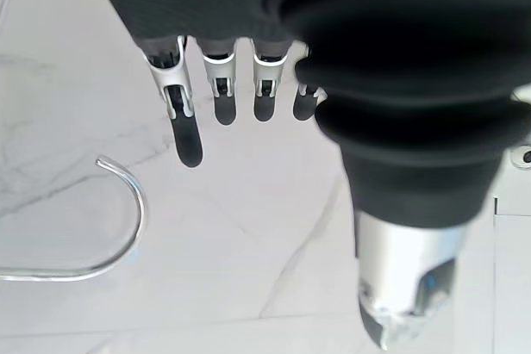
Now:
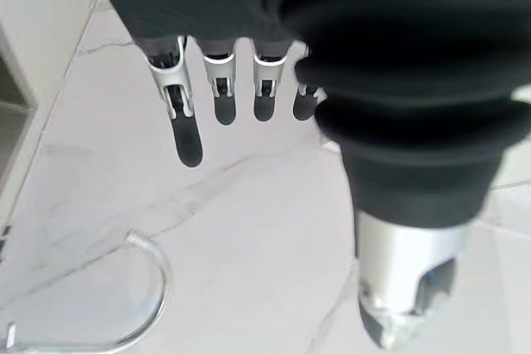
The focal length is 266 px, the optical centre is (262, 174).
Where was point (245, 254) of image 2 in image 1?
[223, 192]
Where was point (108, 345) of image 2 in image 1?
[80, 271]
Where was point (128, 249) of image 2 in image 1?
[99, 179]
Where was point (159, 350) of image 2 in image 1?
[134, 277]
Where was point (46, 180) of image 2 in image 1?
[1, 97]
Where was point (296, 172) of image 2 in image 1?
[280, 114]
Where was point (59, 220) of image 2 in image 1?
[18, 142]
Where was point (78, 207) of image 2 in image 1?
[40, 130]
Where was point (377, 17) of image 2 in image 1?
on the gripper
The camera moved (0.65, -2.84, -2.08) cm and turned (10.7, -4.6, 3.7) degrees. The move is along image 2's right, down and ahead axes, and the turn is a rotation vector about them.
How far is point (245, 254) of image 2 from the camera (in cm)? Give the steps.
Match in image 1: (223, 192)
Lens distortion: small
Corrected for the turn = (223, 192) rotated by (-10.7, 4.6, -3.7) degrees = (247, 245)
Shift in y = 245 − 254 = -9 px, too small to triangulate
Estimated depth ≈ 69.3 cm
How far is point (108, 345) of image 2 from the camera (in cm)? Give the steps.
Match in image 1: (80, 271)
Lens distortion: small
Corrected for the turn = (80, 271) rotated by (-10.7, 4.6, -3.7) degrees = (103, 337)
Shift in y = 337 − 345 = -8 px, too small to triangulate
Estimated depth ≈ 46.6 cm
